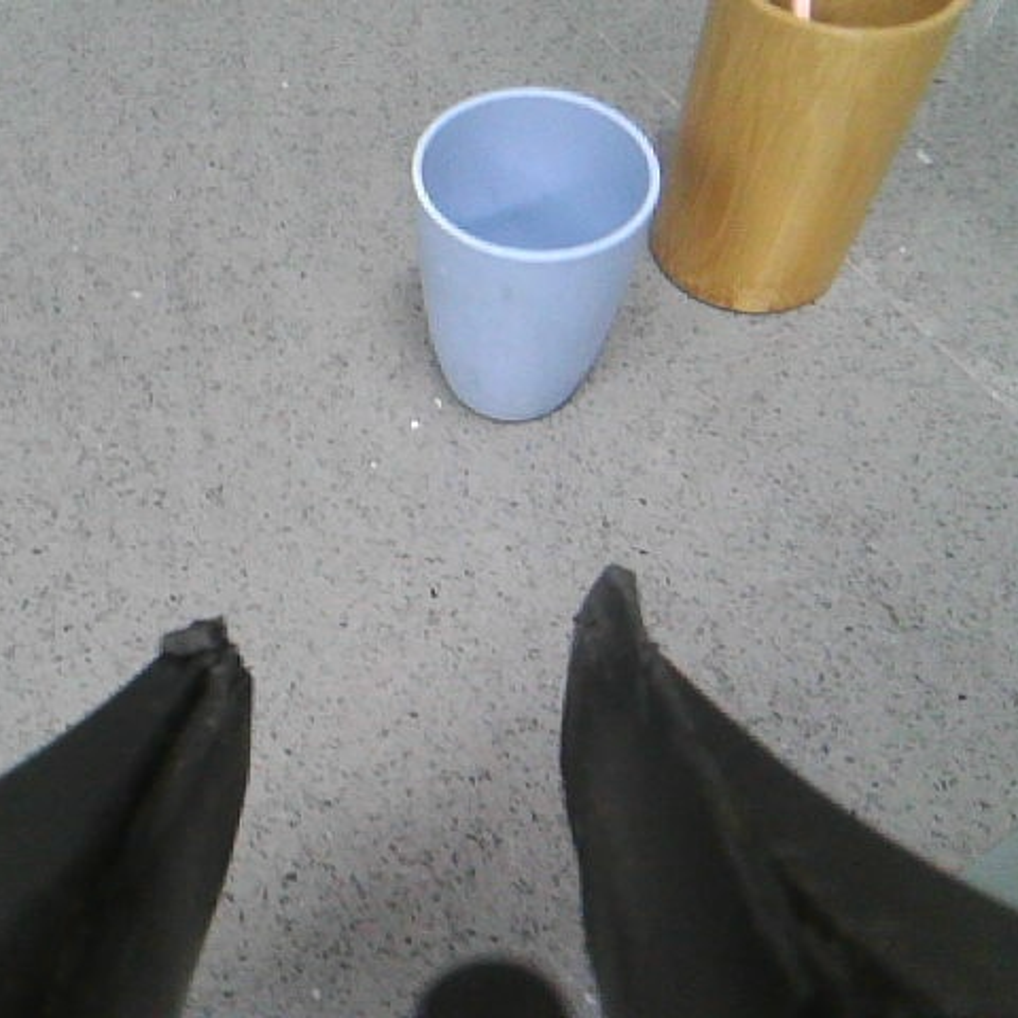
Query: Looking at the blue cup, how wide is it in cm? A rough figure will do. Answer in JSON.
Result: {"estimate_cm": 7}
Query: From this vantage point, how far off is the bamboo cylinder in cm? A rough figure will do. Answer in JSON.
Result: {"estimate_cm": 35}
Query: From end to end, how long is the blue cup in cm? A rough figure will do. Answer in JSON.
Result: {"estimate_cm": 11}
